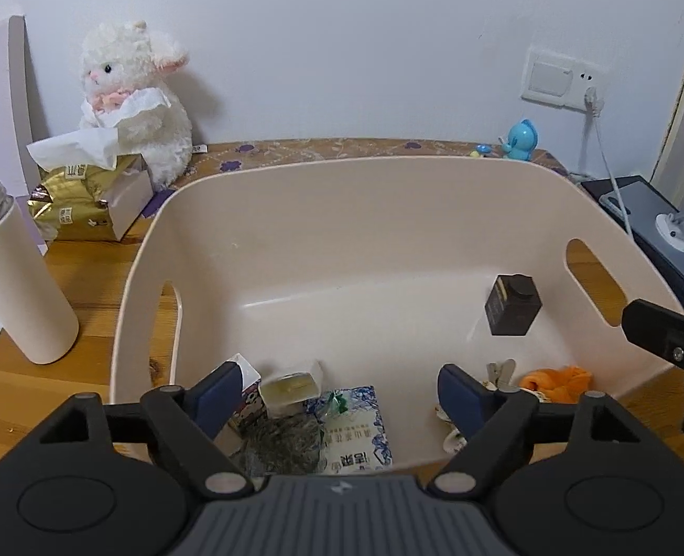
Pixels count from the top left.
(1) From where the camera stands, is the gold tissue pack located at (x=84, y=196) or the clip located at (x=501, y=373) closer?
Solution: the clip
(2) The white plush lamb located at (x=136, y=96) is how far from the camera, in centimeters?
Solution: 37.7 cm
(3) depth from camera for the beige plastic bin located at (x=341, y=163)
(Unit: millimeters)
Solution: 258 mm
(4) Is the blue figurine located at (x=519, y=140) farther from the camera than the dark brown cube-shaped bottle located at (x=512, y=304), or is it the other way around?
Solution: the blue figurine
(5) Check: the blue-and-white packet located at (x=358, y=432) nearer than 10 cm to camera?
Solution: no
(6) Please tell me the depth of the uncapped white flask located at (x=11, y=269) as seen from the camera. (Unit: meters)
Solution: 0.201 m
